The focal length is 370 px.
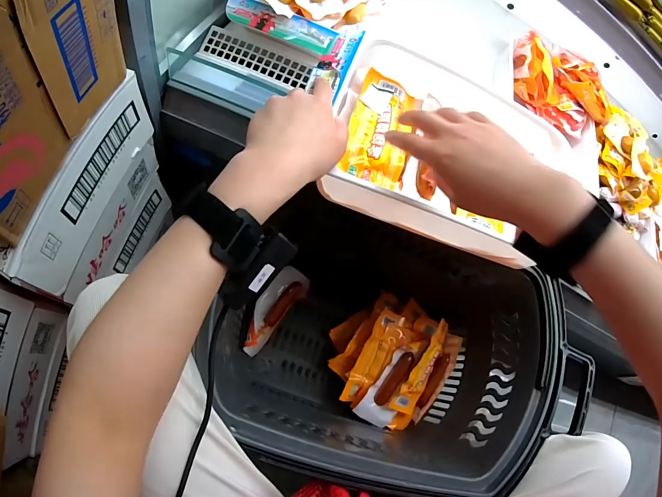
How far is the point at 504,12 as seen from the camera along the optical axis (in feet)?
2.48

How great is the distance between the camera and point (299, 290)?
2.381 feet

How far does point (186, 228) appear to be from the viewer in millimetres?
220

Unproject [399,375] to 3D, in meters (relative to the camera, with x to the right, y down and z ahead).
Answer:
(0.121, 0.233, 0.643)

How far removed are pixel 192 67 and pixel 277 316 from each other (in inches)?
18.49

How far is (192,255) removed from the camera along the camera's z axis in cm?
21.4

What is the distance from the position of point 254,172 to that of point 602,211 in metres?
0.23

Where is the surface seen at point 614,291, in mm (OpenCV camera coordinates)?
(177, 25, 182)

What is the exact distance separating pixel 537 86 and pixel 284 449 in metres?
0.68

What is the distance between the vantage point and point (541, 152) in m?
0.46

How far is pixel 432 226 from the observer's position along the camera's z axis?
1.251 ft

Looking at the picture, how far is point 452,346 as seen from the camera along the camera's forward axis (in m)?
0.67

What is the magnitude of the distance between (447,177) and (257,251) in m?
0.15

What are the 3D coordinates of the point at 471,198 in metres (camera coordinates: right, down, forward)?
(0.102, -0.038, 0.259)

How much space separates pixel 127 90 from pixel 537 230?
429 mm

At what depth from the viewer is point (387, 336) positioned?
2.184ft

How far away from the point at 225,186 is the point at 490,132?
19.8 cm

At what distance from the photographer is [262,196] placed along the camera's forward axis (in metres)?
0.24
